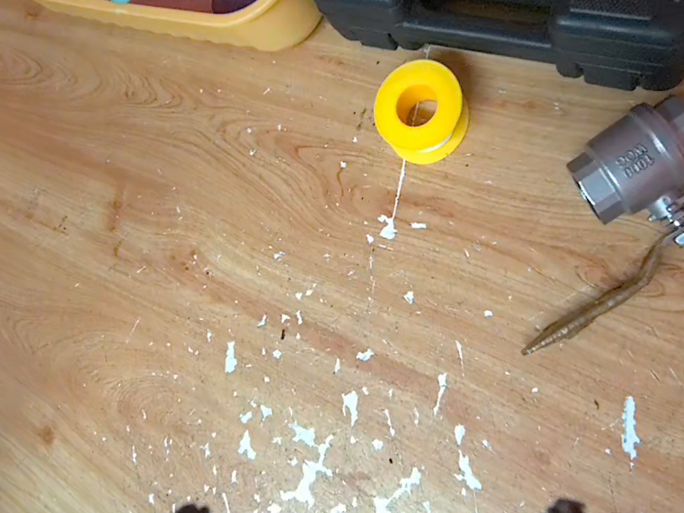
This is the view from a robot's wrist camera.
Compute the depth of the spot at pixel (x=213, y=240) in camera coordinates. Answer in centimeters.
43.6 cm, roughly.
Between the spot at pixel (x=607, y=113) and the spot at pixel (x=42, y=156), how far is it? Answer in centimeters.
That's roughly 48.5 cm.
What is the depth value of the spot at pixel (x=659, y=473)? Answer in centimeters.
Maybe 28.6 cm.
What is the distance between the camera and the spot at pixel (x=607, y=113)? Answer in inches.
Roughly 12.8 in.
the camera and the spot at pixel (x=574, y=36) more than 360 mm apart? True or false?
false
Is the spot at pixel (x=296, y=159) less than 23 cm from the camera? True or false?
false
